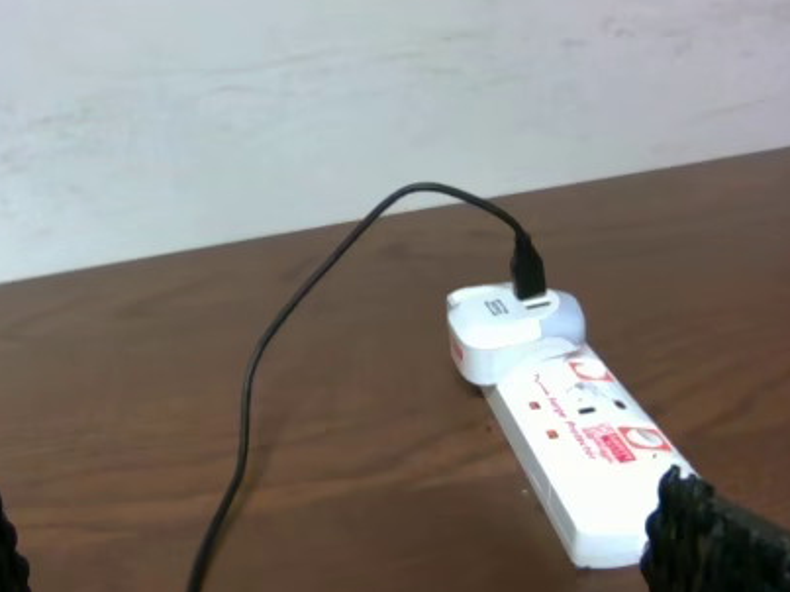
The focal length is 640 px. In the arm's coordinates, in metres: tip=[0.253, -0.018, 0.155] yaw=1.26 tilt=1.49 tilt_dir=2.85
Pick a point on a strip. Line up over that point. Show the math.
Strip: pixel (583, 436)
Where the gripper would land: below the image
Offset right in the image: about 0.102 m
Offset up in the image: about 0.170 m
Image right, in the arm's axes = (cos(yaw), sin(yaw)) = (cos(1.26), sin(1.26)) = (0.306, 0.952)
Image up, in the arm's axes = (-sin(yaw), cos(yaw)) = (-0.952, 0.306)
Move = offset right * image right + offset up * image up = 0.102 * (0.306, 0.952) + 0.170 * (-0.952, 0.306) = (-0.131, 0.149) m
New position = tip + move = (0.253, -0.018) + (-0.131, 0.149) = (0.122, 0.131) m
Distance to move = sqrt((-0.131)^2 + 0.149^2) = 0.198 m
Lined up to begin with (within 0.02 m)? 0.198 >= 0.02, so no
